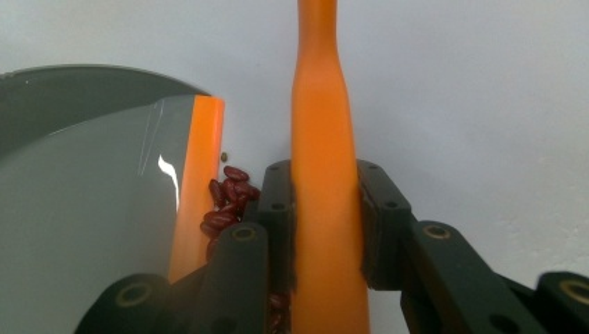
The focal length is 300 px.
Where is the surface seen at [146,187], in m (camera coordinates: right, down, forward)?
(-0.079, 0.011, 0.162)

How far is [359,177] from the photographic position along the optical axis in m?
0.097

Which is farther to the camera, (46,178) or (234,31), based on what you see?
(234,31)

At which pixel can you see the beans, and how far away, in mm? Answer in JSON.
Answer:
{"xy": [229, 202], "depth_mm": 157}

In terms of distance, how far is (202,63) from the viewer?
19.7cm

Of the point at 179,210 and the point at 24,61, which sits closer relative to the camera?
the point at 179,210

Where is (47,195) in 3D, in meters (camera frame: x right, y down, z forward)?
(-0.130, 0.015, 0.158)

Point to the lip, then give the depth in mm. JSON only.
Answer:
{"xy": [197, 173], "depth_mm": 164}

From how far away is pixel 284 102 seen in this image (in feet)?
0.613

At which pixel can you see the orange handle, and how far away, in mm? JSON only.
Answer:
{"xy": [322, 139], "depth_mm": 105}

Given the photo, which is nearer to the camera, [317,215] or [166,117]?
[317,215]

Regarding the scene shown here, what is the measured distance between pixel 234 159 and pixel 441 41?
6.62 inches

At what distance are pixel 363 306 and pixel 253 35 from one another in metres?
0.187

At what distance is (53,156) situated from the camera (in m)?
0.167

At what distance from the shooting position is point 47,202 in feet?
0.513

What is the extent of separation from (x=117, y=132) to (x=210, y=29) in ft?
0.309

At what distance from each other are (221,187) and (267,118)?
0.050 meters

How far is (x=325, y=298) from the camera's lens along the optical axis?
78mm

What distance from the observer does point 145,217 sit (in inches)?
6.11

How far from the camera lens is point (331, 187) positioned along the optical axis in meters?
0.093
